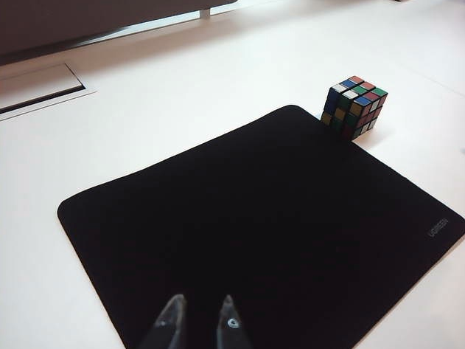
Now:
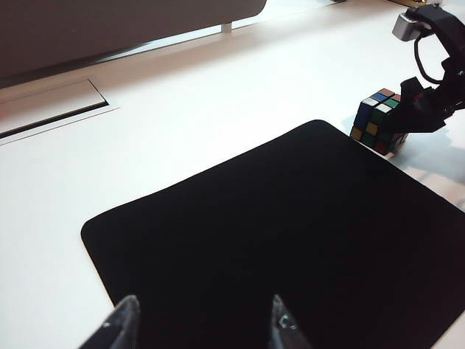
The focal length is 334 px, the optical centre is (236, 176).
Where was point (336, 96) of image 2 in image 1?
[309, 83]
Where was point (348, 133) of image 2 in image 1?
[319, 118]
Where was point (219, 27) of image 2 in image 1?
[197, 13]
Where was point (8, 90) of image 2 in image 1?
out of view
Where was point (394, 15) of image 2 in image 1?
[370, 5]
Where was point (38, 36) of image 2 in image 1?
[14, 19]
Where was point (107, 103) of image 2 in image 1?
[83, 87]
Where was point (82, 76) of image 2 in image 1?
[60, 60]
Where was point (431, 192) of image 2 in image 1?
[392, 174]
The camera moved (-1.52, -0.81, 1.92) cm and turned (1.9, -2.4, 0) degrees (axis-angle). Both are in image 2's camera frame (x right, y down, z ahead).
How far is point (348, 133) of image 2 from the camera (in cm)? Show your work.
In image 1: (319, 118)
Lens distortion: small
Corrected for the turn = (319, 118) rotated by (-1.9, 2.4, 0) degrees = (334, 129)
Parallax in x = 334 - 348 = -14 px
Pixels from centre = 334 - 236 = 98 px
Depth = (focal length * move right - pixels from centre * move ahead) / parallax = (334 * (-1.52) - 98 * 1.92) / (-14) = (-507.68 - 188.16) / (-14) = -695.84 / (-14) = 49.7 cm
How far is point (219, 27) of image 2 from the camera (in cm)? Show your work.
In image 1: (197, 13)
Lens distortion: small
Corrected for the turn = (197, 13) rotated by (-1.9, 2.4, 0) degrees = (212, 27)
Parallax in x = 212 - 219 = -7 px, too small to triangulate
Depth: about 76.2 cm
